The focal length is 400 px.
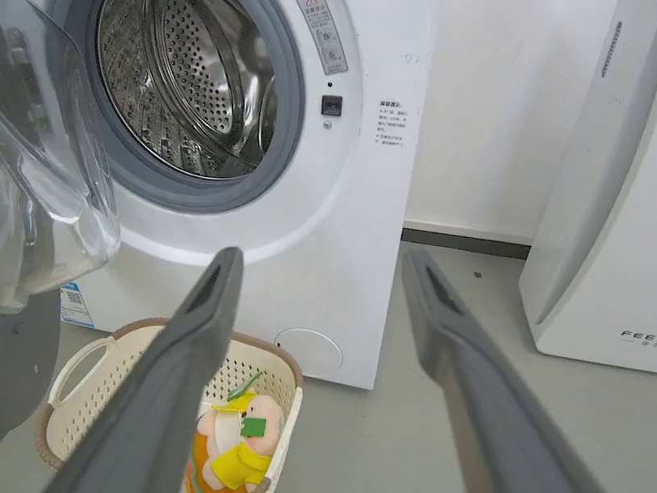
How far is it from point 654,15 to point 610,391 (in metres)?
0.60

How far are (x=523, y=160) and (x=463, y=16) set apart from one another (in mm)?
335

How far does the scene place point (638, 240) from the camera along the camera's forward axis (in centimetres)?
59.6

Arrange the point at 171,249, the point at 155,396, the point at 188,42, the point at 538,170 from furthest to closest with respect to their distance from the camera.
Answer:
the point at 538,170, the point at 188,42, the point at 171,249, the point at 155,396

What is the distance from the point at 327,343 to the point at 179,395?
22.25 inches

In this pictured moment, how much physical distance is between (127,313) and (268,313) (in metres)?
0.27

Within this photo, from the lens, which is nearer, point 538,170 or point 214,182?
point 214,182

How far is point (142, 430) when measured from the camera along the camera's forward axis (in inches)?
2.51

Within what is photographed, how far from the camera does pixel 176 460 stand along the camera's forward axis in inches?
2.67

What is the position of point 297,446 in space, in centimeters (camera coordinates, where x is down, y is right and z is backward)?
(30.3, -4.8, -61.2)

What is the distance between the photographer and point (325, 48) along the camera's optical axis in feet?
1.34

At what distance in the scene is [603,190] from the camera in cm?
61.0

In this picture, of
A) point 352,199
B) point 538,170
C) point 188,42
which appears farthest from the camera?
point 538,170

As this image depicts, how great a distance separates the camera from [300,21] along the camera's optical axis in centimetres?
40.1

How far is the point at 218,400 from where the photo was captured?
652mm

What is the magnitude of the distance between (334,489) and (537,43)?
0.86 metres

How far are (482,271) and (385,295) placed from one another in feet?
1.80

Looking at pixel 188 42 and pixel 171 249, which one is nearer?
pixel 171 249

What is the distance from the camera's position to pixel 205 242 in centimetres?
58.3

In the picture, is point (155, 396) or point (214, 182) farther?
point (214, 182)

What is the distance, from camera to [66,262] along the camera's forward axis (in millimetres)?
293

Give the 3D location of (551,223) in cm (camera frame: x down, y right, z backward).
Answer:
(-4.4, 42.1, -77.0)

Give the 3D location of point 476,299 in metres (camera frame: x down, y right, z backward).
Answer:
(0.118, 0.330, -0.916)
